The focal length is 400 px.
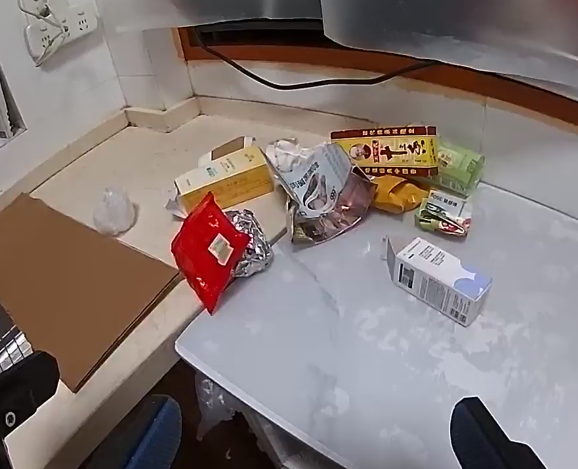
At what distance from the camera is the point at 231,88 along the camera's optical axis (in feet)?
2.434

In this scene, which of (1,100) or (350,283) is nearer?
(350,283)

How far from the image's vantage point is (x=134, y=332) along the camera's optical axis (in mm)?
404

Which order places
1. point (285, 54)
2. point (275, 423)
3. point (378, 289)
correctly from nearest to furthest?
point (275, 423) < point (378, 289) < point (285, 54)

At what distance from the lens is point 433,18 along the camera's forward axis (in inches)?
14.21

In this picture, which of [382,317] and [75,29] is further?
[75,29]

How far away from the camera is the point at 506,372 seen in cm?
32.2

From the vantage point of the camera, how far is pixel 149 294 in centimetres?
43.4

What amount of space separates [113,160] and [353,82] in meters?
0.462

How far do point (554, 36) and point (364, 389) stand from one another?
1.291 ft

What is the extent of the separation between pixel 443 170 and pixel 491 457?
462mm

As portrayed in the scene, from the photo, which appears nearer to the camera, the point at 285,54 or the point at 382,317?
the point at 382,317

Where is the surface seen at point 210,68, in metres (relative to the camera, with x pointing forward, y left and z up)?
(0.743, 0.156, 0.330)

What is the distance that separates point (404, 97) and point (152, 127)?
52.4 centimetres

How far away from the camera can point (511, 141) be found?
46.7 cm

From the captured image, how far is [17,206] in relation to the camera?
650 millimetres

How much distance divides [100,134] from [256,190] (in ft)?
1.680

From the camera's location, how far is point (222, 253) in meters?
0.425

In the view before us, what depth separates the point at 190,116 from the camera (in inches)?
32.33

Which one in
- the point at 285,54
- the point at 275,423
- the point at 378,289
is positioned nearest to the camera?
the point at 275,423

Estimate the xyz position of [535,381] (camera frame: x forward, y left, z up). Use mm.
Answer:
(308, -230, -132)

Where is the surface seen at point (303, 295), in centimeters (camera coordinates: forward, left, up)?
(42.2, -1.5, -6.4)

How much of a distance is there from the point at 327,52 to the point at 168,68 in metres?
0.382
